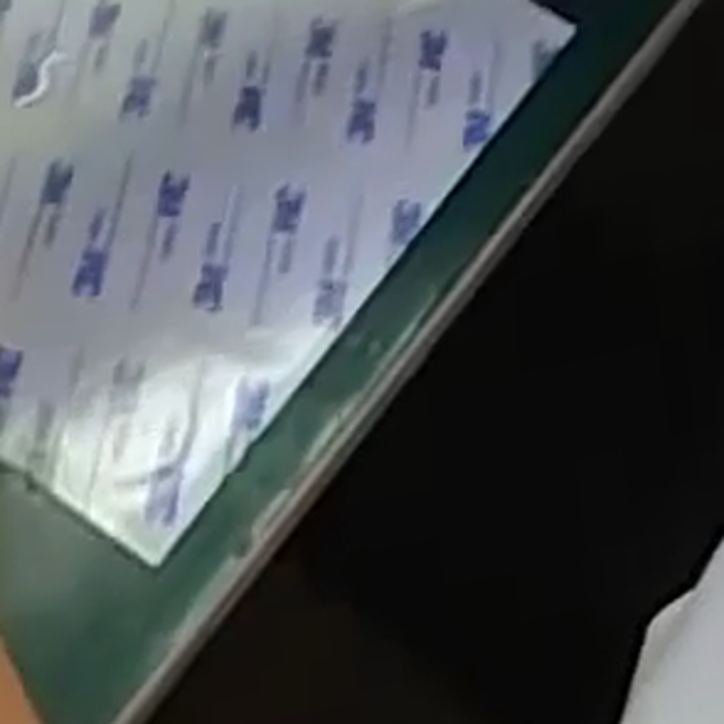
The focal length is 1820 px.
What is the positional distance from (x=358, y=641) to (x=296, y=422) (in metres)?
0.246

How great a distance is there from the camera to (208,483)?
1.274ft

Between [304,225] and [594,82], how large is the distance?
8.1 cm

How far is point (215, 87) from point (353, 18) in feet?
0.133

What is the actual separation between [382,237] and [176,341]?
0.181 feet

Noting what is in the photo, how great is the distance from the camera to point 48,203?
0.418 m

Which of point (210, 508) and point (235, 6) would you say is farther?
point (235, 6)

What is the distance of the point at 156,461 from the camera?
1.277 feet

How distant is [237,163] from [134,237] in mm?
33

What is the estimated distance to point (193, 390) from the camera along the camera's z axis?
0.396m

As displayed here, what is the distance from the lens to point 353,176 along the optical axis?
0.428 m

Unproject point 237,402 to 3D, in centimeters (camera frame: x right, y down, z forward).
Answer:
(-2.7, 0.9, 39.7)

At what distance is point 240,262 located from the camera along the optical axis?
1.355 feet

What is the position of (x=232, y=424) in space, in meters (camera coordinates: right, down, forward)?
(-0.028, 0.014, 0.394)

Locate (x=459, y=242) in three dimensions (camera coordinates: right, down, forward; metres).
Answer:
(0.022, -0.027, 0.420)

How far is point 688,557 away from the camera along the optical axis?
644mm

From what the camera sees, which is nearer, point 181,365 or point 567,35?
point 181,365

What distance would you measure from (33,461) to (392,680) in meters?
0.275

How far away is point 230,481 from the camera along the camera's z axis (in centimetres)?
38.9

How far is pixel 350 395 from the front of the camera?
0.404 meters
